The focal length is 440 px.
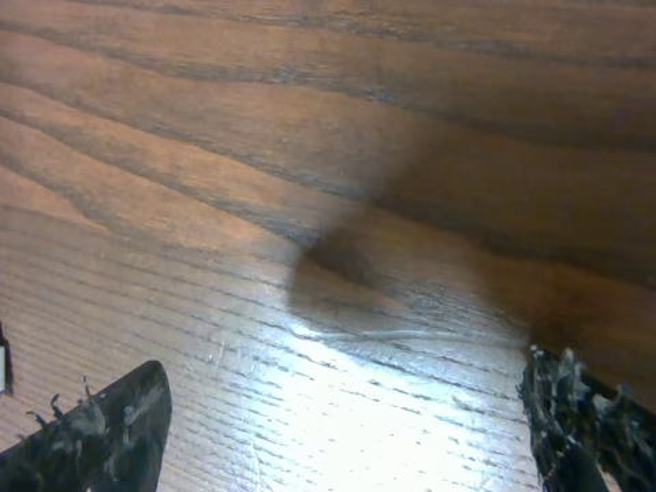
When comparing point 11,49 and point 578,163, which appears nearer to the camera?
point 578,163

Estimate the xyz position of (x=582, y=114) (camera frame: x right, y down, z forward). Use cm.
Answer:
(5.4, -2.8, 9.2)

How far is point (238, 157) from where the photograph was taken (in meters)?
0.12

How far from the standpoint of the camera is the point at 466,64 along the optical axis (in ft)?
0.33

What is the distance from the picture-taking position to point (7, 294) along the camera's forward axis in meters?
0.17

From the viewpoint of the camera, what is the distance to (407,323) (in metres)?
0.11

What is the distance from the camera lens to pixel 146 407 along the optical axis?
93 millimetres

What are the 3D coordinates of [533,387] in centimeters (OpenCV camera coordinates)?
(4.7, 3.2, 10.0)

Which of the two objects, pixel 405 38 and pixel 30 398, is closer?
pixel 405 38

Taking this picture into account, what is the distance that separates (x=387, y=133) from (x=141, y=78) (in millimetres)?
78

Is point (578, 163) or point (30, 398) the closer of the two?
point (578, 163)

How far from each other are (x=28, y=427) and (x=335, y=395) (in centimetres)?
13.4

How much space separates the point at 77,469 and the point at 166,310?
0.07 metres

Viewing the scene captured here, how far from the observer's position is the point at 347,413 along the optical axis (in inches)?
4.79

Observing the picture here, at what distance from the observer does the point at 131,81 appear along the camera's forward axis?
0.441 feet

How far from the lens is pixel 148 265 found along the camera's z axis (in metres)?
0.14

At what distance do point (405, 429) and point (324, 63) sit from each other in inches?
3.81

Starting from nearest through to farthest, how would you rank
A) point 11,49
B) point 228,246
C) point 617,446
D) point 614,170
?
point 617,446 < point 614,170 < point 228,246 < point 11,49

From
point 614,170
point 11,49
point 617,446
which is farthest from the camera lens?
point 11,49

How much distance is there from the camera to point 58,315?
0.16 metres

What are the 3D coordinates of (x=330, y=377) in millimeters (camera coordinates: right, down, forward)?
(1, 36, 122)

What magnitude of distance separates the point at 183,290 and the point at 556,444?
10.6cm
